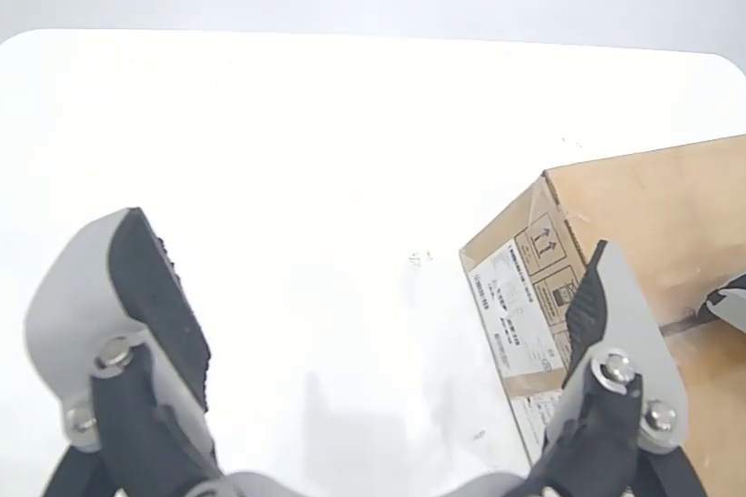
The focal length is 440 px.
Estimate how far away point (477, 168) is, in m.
0.485
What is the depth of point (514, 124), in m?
0.519
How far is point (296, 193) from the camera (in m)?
0.428
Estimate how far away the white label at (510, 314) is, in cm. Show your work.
Real size ≈ 10.0 cm
Edges: (489, 256), (533, 373)
Size in pixels = √((533 - 489)² + (373 - 256)²) = 125 px
Distance from the camera = focal length · real size / size in pixels = 440 · 10.0 / 125 = 35.2 cm
